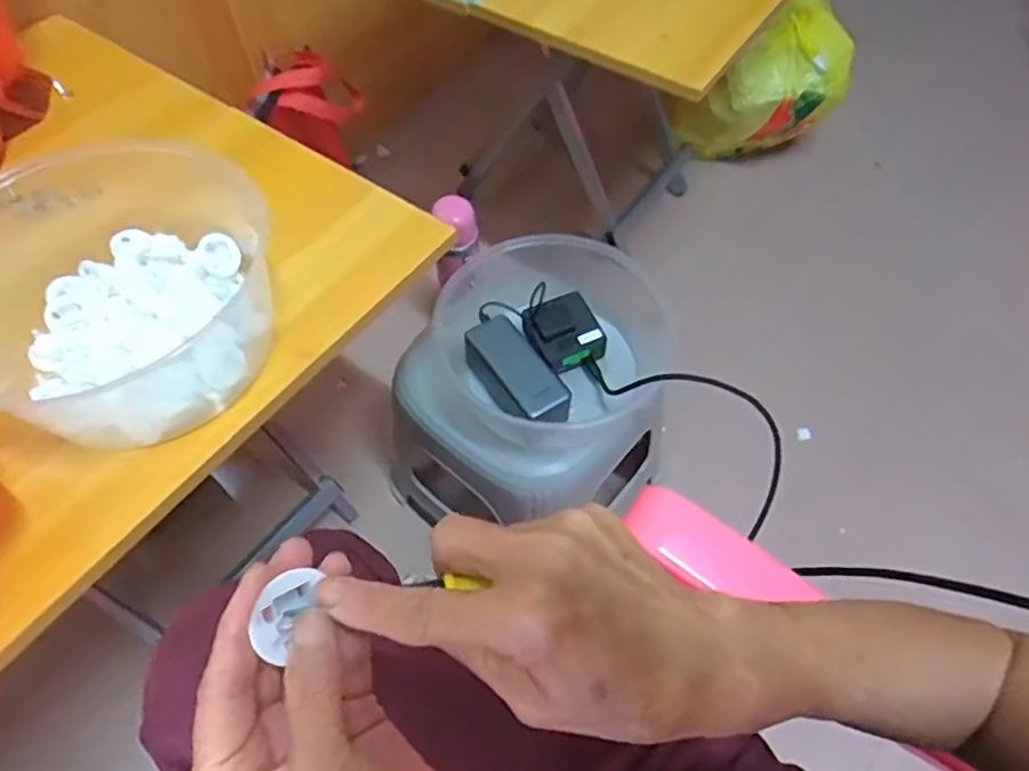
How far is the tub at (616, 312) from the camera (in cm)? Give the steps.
Opposite edges: (431, 328), (675, 328)
True size ≈ 26.2 cm
Size in pixels = 675 − 431 = 244 px
Focal length ≈ 660 px
Distance = focal length × true size ÷ size in pixels = 660 × 26.2 ÷ 244 = 70.9 cm
